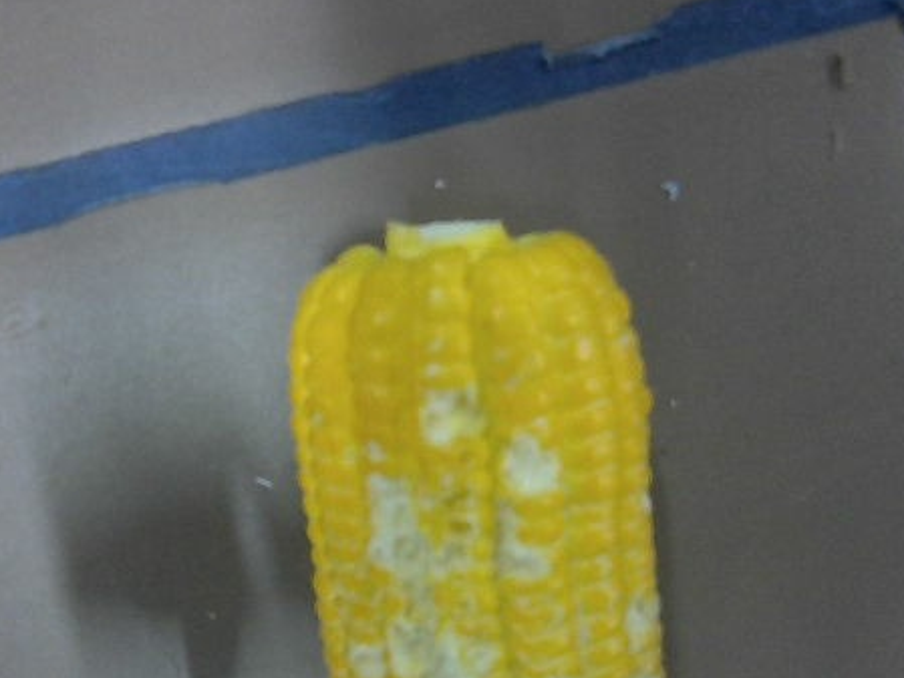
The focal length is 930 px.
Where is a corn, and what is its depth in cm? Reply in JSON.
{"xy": [476, 403], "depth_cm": 11.4}
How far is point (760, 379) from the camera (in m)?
0.165
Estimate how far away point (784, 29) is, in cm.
15.4
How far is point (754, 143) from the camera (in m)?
0.157
